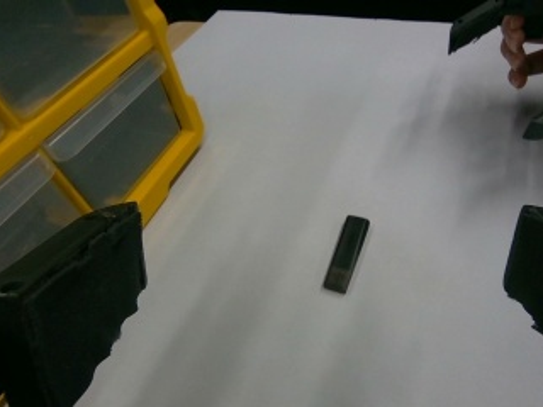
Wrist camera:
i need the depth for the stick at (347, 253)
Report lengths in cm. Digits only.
26.0
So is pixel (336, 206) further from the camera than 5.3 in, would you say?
yes
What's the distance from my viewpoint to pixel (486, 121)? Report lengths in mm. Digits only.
339
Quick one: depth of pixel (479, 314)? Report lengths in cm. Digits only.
22.7
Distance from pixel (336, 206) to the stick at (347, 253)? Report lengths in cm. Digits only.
5.2
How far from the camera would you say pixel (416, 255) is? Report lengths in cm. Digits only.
26.0
